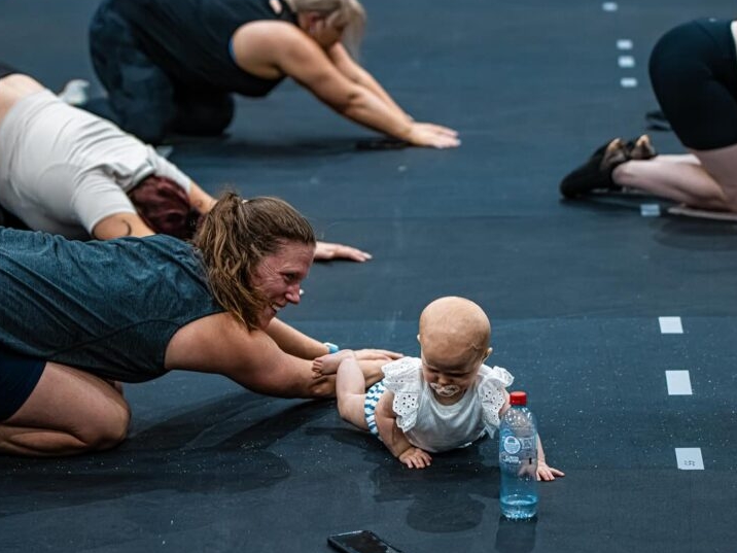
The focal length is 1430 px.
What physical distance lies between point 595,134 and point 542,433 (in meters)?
3.02

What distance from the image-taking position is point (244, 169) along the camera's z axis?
20.6ft

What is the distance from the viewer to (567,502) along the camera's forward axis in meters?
3.34

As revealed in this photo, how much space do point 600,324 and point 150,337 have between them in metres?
1.52

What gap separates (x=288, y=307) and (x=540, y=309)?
82 cm

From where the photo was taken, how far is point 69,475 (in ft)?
11.8

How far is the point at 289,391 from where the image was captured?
12.5 ft

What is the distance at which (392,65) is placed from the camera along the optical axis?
26.1ft

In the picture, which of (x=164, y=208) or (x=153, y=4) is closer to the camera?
(x=164, y=208)

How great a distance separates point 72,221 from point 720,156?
2.34 metres

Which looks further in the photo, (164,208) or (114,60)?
(114,60)

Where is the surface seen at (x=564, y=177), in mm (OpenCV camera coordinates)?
(800, -403, 5861)

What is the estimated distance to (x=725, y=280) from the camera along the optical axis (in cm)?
474

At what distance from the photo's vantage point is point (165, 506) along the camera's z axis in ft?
11.2

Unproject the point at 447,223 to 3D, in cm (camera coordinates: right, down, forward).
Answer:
(30, -20, 545)

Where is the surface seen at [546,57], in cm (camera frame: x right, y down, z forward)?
(99, -122, 800)

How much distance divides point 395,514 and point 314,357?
780mm

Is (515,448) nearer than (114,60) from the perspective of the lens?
Yes

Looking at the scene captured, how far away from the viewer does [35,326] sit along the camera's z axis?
3.55 m

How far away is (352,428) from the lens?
3.78 metres

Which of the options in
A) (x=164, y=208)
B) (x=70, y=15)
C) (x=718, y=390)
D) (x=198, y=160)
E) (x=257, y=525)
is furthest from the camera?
(x=70, y=15)

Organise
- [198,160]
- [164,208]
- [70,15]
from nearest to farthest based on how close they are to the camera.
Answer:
[164,208]
[198,160]
[70,15]

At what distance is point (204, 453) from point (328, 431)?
0.34 meters
